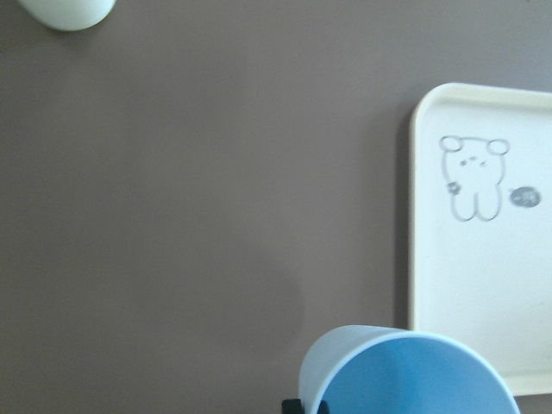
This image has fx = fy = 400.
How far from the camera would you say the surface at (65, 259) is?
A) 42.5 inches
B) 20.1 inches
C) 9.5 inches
C
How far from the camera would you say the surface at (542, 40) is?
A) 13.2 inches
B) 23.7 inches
A
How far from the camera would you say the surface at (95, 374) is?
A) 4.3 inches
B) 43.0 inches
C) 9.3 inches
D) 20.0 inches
C
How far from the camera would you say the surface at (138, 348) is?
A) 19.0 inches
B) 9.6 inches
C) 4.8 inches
B
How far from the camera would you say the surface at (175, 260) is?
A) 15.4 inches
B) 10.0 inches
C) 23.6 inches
B
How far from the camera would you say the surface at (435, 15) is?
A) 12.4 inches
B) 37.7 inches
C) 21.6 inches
A
